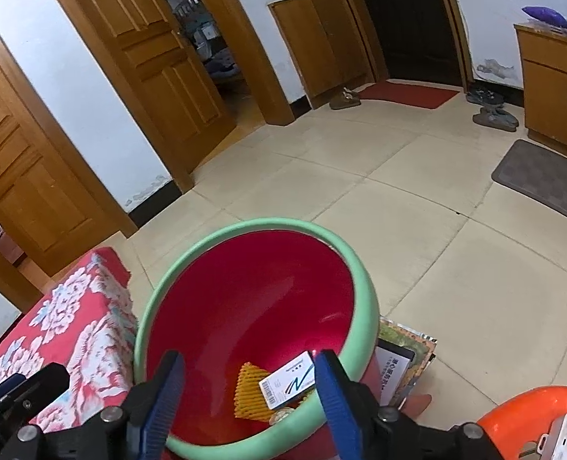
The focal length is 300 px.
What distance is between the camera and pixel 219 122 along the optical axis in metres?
2.347

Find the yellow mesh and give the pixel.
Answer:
(247, 393)

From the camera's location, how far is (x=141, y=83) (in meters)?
1.669

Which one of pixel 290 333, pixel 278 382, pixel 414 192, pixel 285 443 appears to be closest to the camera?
pixel 285 443

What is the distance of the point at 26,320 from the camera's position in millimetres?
359

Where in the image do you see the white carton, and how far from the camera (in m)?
(289, 382), 0.382 m

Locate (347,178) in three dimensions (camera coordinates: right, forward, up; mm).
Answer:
(287, 1330, 235)

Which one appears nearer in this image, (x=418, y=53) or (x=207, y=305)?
(x=207, y=305)

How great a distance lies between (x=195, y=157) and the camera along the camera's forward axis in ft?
6.971

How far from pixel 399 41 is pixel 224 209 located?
199.2 centimetres

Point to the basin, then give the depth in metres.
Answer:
[361,292], 0.208 metres

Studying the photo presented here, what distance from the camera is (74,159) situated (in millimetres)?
1371

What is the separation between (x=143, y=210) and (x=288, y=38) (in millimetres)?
1544

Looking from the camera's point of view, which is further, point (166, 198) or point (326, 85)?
point (326, 85)

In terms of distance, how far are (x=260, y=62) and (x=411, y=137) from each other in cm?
110.1

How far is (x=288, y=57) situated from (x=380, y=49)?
891 millimetres

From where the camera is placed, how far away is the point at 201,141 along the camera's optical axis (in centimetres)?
217.4

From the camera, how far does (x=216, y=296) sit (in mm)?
360

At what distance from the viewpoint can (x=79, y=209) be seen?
167.1 centimetres

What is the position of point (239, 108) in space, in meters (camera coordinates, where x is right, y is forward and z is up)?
(-0.418, 2.965, 1.275)
